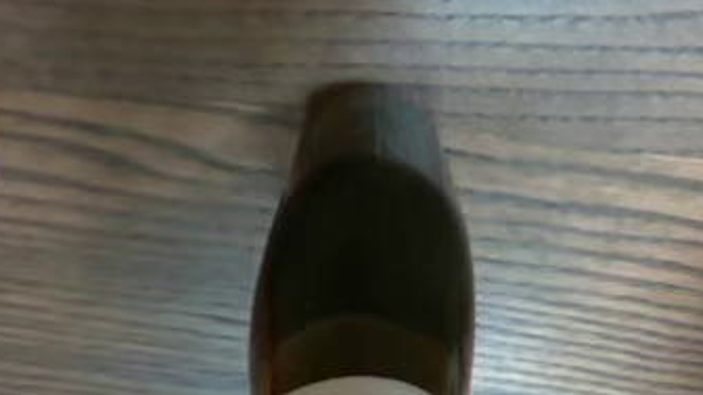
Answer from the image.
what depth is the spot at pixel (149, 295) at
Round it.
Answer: I'd estimate 18 centimetres.
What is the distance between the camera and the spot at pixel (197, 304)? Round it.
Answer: Its depth is about 18 centimetres.
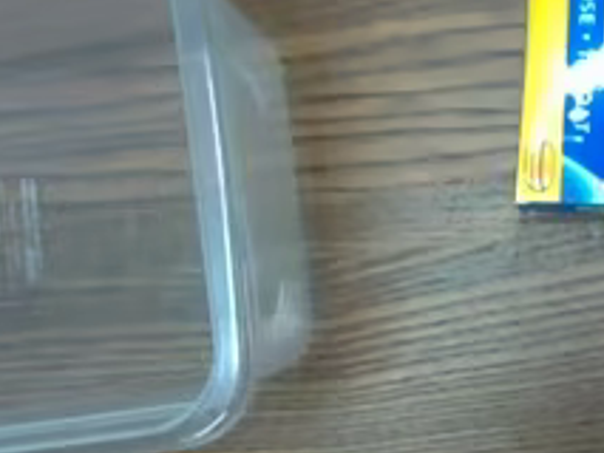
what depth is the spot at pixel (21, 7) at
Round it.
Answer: I'd estimate 34 centimetres.
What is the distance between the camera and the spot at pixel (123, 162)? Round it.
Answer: Its depth is about 32 centimetres.
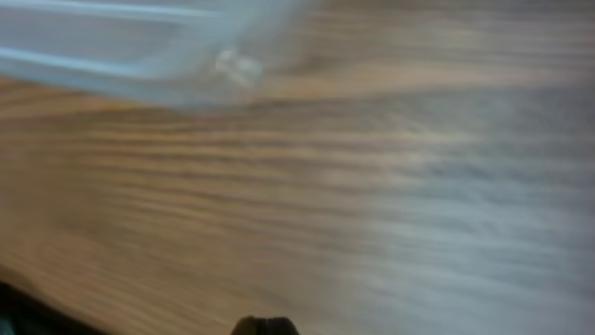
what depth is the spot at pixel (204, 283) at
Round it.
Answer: I'd estimate 24 centimetres.
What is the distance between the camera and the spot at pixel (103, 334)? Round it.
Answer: Its depth is about 32 centimetres.
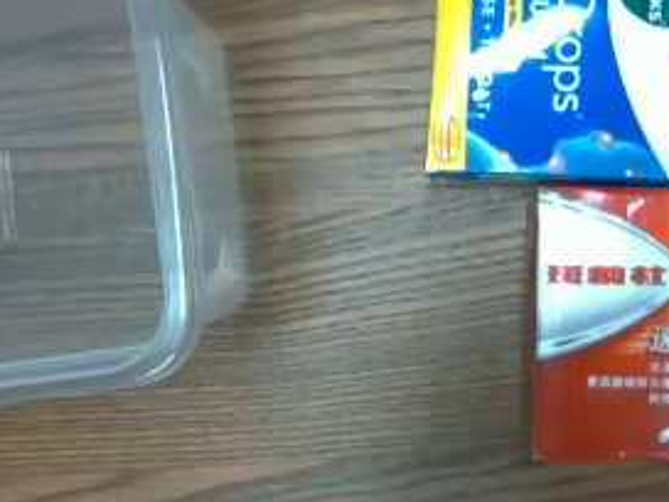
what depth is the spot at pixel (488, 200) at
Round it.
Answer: I'd estimate 29 centimetres.
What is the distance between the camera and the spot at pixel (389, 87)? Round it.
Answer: Its depth is about 29 centimetres.
